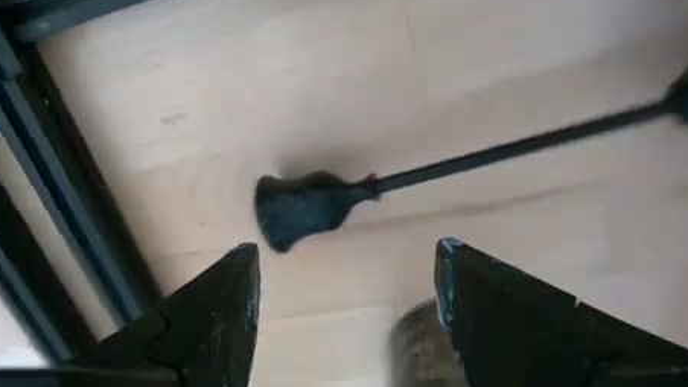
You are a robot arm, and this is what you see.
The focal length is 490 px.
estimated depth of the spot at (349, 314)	24.5 cm.
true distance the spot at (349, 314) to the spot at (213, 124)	11.5 cm.
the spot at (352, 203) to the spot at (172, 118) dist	8.1 cm.
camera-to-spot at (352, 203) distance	18.6 cm.
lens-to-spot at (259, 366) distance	27.1 cm.
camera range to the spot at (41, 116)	17.8 cm.
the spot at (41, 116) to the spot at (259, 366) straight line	17.0 cm.
